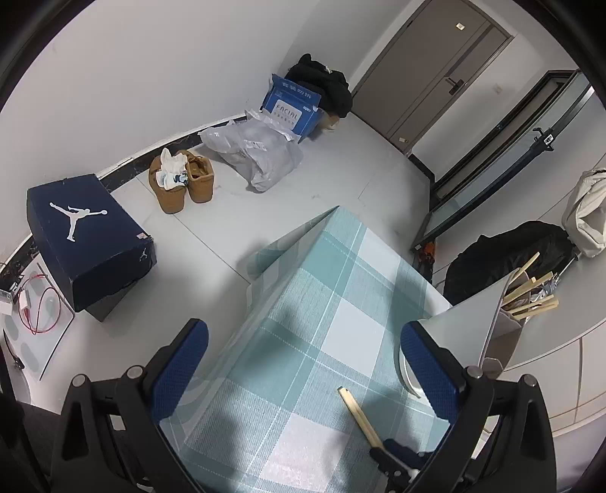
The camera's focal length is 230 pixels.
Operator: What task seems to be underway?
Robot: The gripper seems to be handling thin wooden sticks at a cloth-covered table, perhaps sorting them into a holder.
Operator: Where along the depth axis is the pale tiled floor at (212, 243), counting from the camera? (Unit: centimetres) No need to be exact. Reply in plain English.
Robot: The camera is separated from the pale tiled floor at (212, 243) by 67 cm.
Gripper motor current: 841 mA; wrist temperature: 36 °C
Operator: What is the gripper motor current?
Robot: 841 mA
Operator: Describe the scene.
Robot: A gripper with blue pads reaches over a table covered in a checked cloth, with wooden sticks on and beside it. Behind it, a pale tiled floor holds boxes, a pair of brown shoes and a plastic bag along a white wall. A closed grey-brown door stands at the back.
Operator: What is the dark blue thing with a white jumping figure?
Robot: It is a Jordan shoe box.
